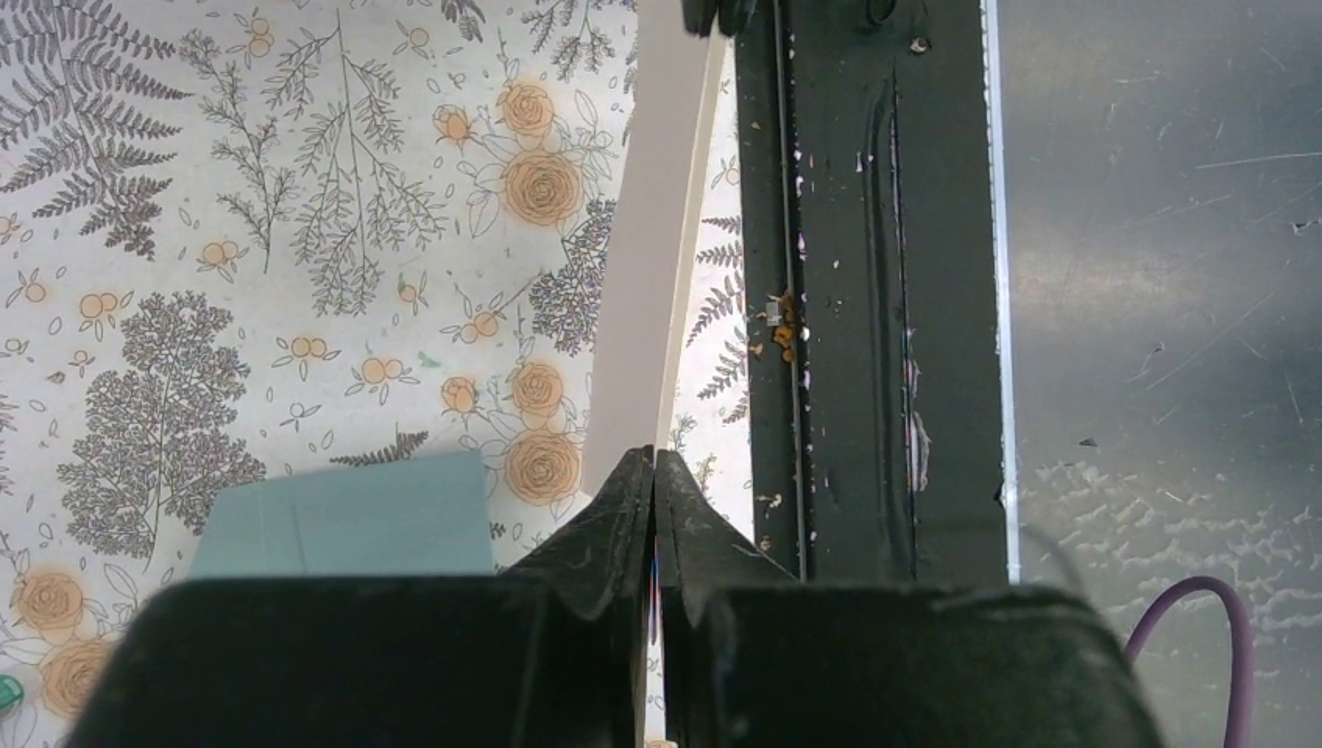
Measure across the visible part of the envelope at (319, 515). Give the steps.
Real size ≈ 13.3 cm
Opposite edges: (211, 517), (487, 513)
Size in pixels = sqrt((487 - 211)^2 + (517 - 513)^2) = 276 px
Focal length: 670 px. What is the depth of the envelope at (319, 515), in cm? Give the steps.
Depth = focal length * real size / size in pixels = 670 * 13.3 / 276 = 32.3 cm
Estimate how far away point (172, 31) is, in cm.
32.4
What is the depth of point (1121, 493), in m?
0.41
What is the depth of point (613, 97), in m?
0.36
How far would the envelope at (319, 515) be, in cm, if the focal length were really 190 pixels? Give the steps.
Depth = focal length * real size / size in pixels = 190 * 13.3 / 276 = 9.2 cm
